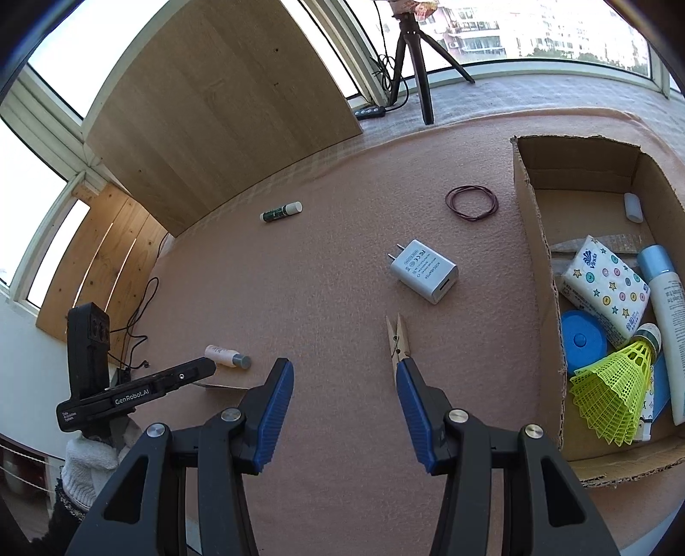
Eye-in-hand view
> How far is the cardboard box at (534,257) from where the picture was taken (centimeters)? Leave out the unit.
16.2
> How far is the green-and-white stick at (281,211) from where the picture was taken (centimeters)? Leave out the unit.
35.7
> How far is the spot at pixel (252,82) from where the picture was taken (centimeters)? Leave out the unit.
30.8
